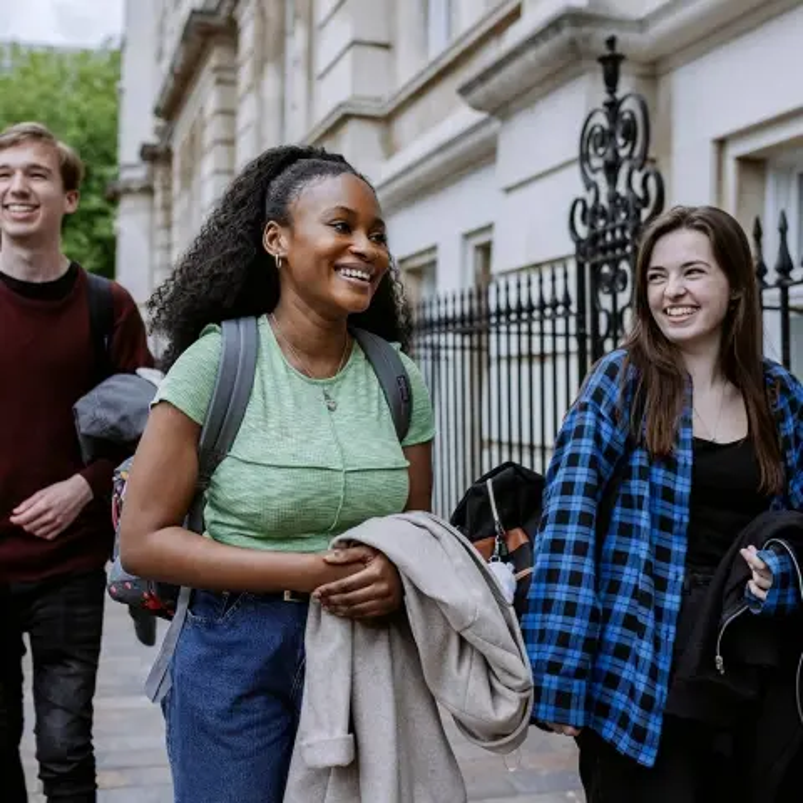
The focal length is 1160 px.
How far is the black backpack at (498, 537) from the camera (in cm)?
286.9
